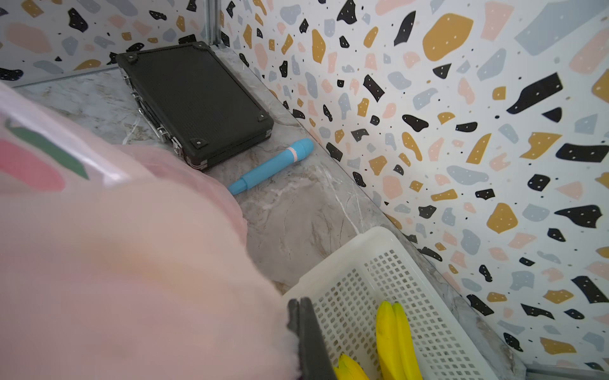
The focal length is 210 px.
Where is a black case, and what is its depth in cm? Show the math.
Position in the image: (198, 99)
Endpoints: (147, 50), (238, 153)
Apparent size = sqrt((238 - 147)**2 + (153 - 50)**2) = 137 px
True size ~ 29.9 cm
Depth = focal length * true size / apparent size = 210 * 29.9 / 137 = 45.8 cm
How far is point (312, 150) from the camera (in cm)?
53.9
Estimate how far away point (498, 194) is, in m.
0.39
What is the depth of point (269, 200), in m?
0.47
